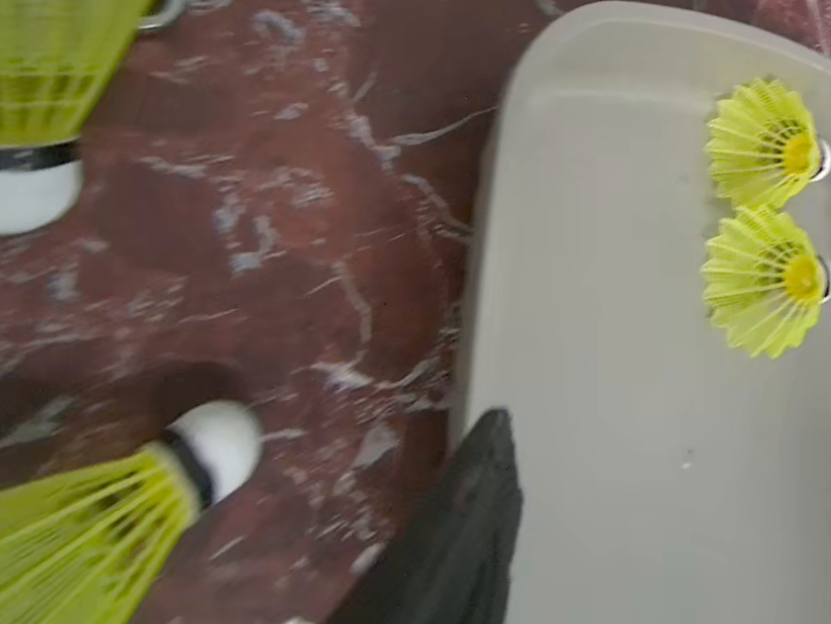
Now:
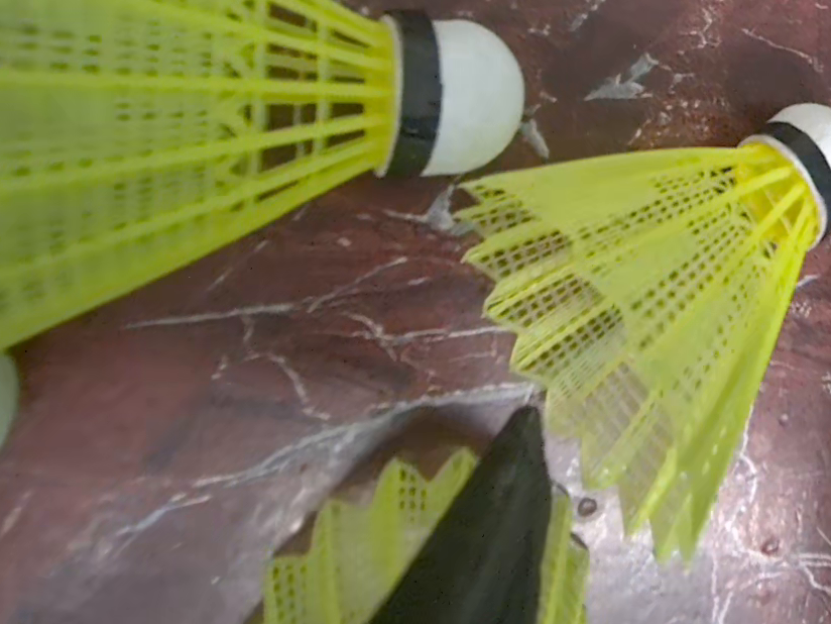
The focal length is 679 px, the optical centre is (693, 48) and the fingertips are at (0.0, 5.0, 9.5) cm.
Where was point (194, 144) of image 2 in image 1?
out of view
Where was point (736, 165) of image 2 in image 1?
[83, 486]
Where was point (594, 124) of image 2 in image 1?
[1, 468]
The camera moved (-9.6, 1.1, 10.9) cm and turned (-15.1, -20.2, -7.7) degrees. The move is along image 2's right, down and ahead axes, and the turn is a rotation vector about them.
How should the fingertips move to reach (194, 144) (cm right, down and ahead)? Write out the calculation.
Same point in image 1: out of view, so can't triangulate
Depth by eye: about 8.7 cm
Right of the camera = (x - centre x) * depth / focal length = (194 - 693) * 8.7 / 679 = -6.4 cm
Down from the camera = (y - centre y) * depth / focal length = (144 - 48) * 8.7 / 679 = 1.2 cm
From the fingertips = (right, down, depth) - fingertips = (-6.4, 1.2, 8.7) - (0.0, 5.0, 9.5) = (-6.4, -3.8, -0.8) cm
Between the fingers? no
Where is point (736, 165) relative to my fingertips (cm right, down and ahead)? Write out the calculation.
Same point in image 1: (83, 486)
Lens distortion: small
Corrected for the turn = (83, 486) rotated by (15.1, 20.2, 7.7) degrees = (430, 161)
Shift in x = 430 - 736 = -306 px
Pixels from centre = 430 - 693 = -263 px
Depth = (focal length * move right - pixels from centre * move ahead) / shift = (679 * (-9.6) - (-263) * 10.9) / (-306) = (-6518.4 - (-2866.7)) / (-306) = -3651.7 / (-306) = 11.9 cm
Right of the camera: about 0.8 cm
Down from the camera: about 1.9 cm
From the fingertips = (right, down, depth) - fingertips = (0.8, 1.9, 11.9) - (0.0, 5.0, 9.5) = (0.8, -3.1, 2.4) cm
Between the fingers? no
